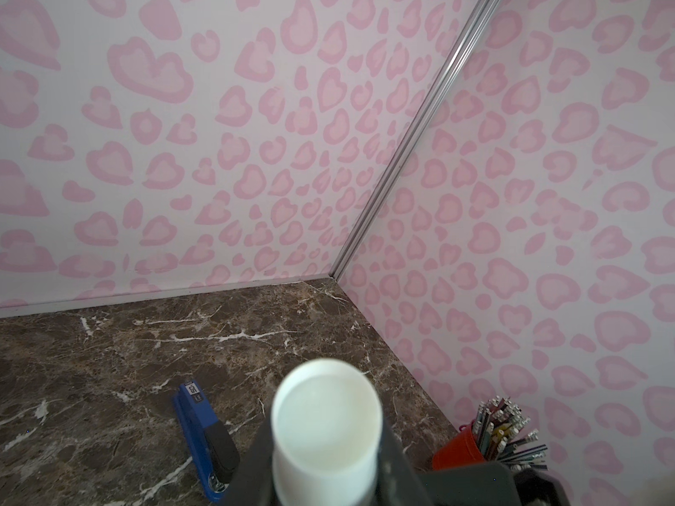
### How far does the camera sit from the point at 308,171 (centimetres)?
About 65.4cm.

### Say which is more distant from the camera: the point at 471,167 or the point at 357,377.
The point at 471,167.

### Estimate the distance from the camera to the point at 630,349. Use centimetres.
About 54.7cm.

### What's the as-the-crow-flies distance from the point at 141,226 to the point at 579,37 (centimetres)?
About 88.7cm.

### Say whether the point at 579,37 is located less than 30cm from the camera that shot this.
No.

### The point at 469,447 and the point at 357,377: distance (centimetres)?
About 57.5cm.

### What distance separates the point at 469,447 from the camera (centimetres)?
About 51.1cm.

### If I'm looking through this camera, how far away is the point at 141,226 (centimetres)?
About 48.4cm.

